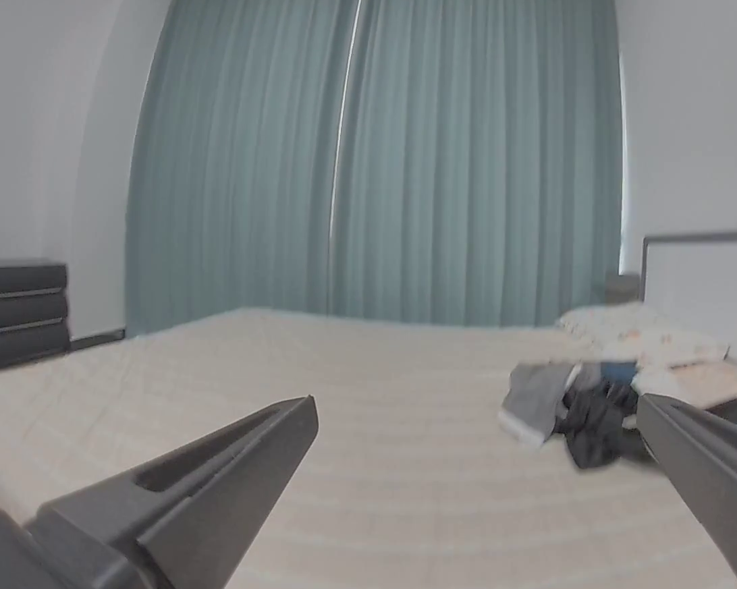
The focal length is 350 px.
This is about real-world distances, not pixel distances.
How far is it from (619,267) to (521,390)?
5.005 ft

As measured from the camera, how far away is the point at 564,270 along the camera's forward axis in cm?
177.2

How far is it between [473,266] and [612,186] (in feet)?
3.160

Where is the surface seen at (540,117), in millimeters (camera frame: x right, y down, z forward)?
(942, -1007, 1655)

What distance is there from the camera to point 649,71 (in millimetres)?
1144

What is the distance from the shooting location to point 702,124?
813mm

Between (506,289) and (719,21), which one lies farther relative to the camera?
(506,289)

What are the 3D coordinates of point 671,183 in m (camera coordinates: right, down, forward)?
(1.297, -0.451, 1.094)

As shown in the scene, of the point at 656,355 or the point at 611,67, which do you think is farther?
the point at 611,67

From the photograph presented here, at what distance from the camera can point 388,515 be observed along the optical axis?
0.483m

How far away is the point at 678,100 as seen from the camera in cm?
94.7

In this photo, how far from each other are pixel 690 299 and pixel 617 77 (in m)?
1.475

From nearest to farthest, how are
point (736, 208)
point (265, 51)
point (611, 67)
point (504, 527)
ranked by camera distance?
point (504, 527) < point (736, 208) < point (611, 67) < point (265, 51)

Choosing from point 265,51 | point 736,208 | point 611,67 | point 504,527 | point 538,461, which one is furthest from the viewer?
point 265,51

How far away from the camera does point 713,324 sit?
834 millimetres

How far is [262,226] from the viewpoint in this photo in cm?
217.2

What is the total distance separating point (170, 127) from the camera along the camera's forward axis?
2264mm

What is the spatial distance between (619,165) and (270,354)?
2022 millimetres

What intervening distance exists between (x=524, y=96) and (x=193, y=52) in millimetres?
2340

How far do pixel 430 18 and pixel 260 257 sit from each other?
1.806 metres

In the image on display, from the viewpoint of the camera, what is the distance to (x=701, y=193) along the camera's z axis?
2.902ft

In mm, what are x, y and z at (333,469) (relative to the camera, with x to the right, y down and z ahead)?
(-71, 298, 595)

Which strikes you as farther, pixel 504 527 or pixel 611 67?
pixel 611 67
